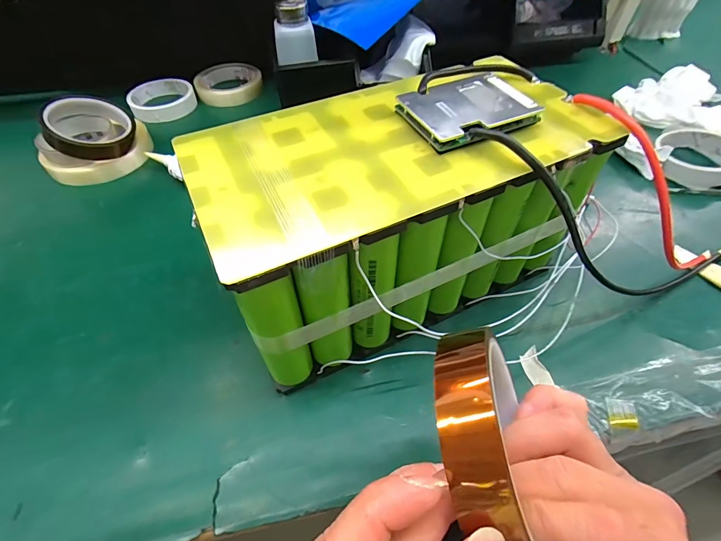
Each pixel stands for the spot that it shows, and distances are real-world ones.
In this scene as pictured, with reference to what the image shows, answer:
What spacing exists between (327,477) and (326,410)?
44 millimetres

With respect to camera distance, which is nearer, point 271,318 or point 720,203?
point 271,318

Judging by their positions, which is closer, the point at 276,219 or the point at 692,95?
the point at 276,219

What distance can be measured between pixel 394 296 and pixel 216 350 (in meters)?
0.16

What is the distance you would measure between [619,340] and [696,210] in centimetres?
20.0

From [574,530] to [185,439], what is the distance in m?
0.25

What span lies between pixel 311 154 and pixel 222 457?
0.21m

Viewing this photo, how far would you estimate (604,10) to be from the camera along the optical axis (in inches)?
22.26

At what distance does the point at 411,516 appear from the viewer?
0.12 meters

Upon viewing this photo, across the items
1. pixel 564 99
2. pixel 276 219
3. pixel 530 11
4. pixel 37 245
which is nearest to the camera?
pixel 276 219

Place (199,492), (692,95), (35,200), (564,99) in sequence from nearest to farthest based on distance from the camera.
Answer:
(199,492), (564,99), (35,200), (692,95)

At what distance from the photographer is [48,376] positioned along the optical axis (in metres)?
0.30

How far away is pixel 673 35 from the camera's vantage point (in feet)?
2.07

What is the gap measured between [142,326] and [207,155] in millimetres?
181

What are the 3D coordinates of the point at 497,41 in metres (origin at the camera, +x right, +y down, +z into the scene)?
(0.228, -0.382, 0.625)

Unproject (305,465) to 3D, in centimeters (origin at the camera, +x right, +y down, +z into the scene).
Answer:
(-3.8, 13.4, 25.7)

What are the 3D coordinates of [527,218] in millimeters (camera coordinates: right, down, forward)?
(123, -38, 276)

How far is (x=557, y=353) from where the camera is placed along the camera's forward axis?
0.30 meters

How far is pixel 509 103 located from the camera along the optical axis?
0.814 ft

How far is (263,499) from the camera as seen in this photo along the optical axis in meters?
0.24

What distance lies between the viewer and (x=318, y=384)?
11.51 inches

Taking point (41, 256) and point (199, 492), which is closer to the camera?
point (199, 492)

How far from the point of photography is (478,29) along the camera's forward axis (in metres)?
0.65
